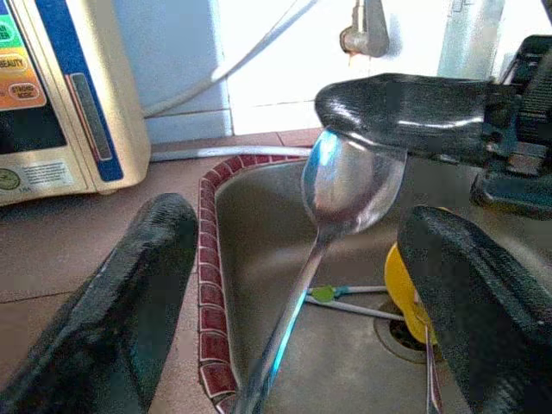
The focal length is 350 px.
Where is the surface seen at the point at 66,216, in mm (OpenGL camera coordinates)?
(-188, -8, -304)

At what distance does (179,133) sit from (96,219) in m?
0.189

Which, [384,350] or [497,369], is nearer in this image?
[497,369]

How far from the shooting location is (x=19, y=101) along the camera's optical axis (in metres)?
0.249

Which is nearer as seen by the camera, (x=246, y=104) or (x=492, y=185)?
(x=492, y=185)

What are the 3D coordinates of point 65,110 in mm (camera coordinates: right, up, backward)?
(-163, 73, -261)

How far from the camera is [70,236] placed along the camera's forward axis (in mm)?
279

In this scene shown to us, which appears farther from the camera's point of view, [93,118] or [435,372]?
[435,372]

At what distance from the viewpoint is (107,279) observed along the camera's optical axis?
64mm

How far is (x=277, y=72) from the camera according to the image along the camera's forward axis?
0.442m

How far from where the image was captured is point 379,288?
0.414 metres

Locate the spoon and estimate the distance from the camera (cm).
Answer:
(350, 185), 14.4 cm

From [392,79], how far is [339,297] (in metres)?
0.315

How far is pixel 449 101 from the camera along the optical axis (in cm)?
12.5

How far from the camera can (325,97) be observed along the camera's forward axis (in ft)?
0.481

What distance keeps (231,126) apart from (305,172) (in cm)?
33.2

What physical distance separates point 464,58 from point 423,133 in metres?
0.373

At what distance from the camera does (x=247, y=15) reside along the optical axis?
0.402m
